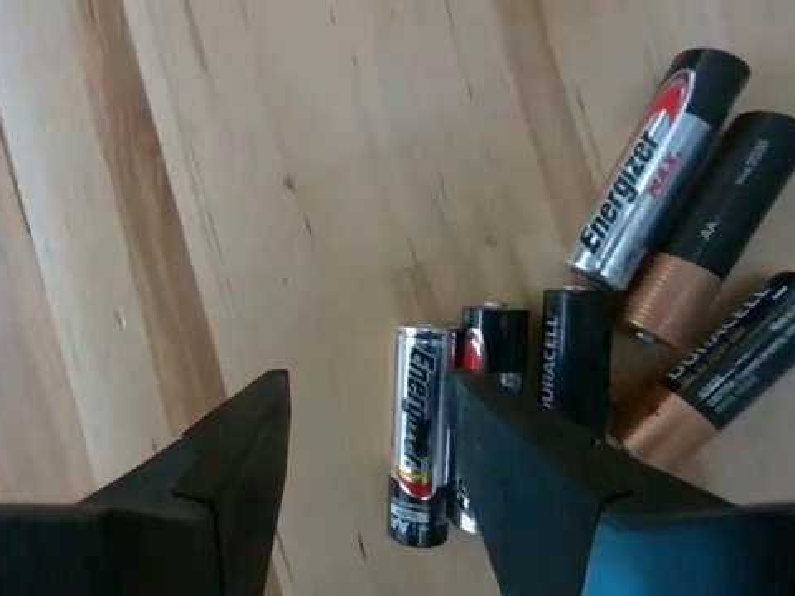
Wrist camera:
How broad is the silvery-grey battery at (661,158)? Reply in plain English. In reality, the silvery-grey battery at (661,158) is 1.3 cm wide.
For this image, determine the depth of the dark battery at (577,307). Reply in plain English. The distance from the camera to the dark battery at (577,307) is 11.0 cm.
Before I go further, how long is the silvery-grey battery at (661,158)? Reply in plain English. Measured along its longest side, the silvery-grey battery at (661,158) is about 5.1 cm.
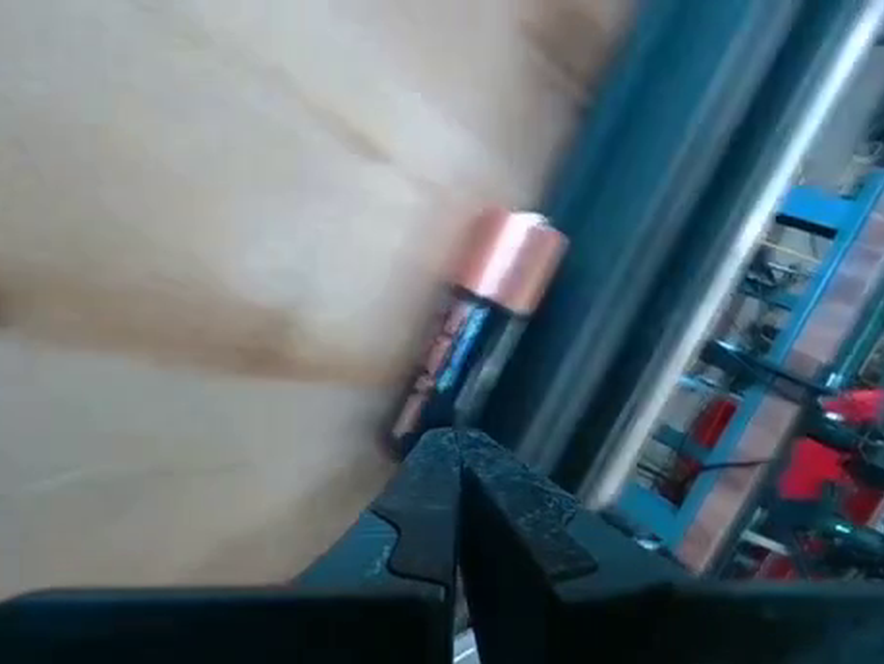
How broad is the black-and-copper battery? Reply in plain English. In reality, the black-and-copper battery is 1.7 cm wide.
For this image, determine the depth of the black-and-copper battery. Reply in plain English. The distance from the camera to the black-and-copper battery is 12.2 cm.
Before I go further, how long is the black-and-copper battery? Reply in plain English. Measured along its longest side, the black-and-copper battery is about 5.0 cm.
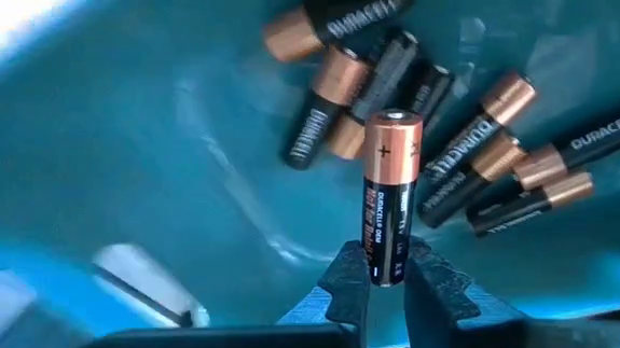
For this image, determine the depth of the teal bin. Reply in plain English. The distance from the camera to the teal bin is 14.7 cm.
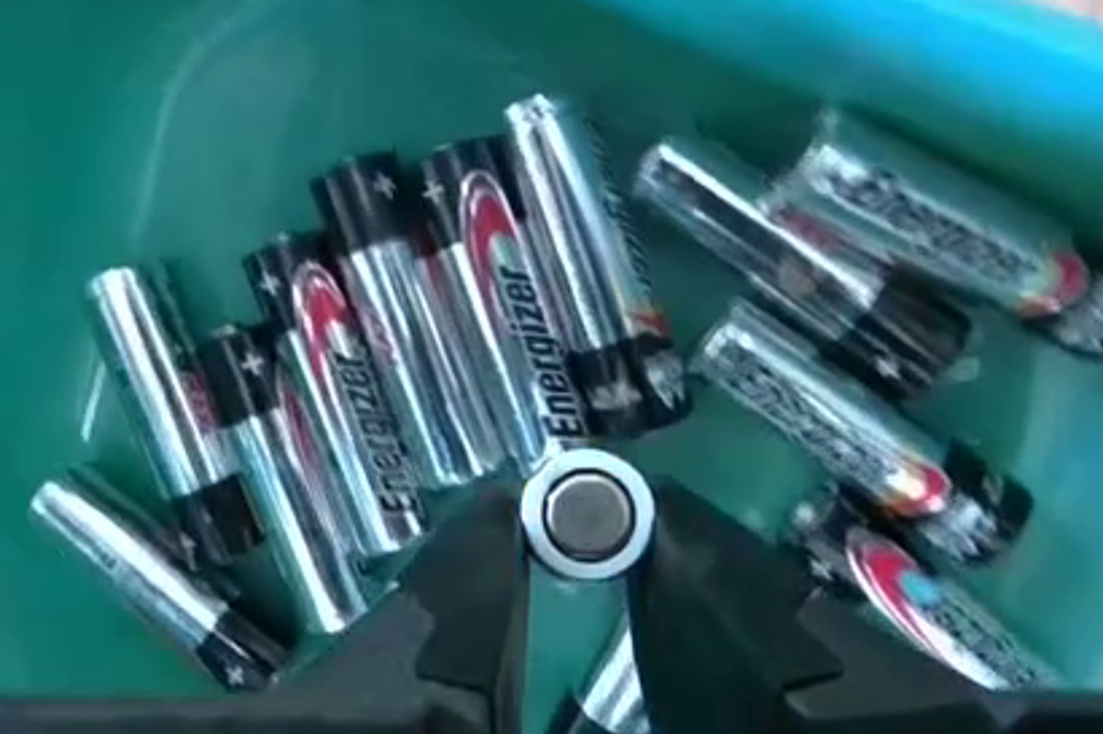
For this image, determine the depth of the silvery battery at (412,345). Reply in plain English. The distance from the camera to the silvery battery at (412,345) is 12.4 cm.
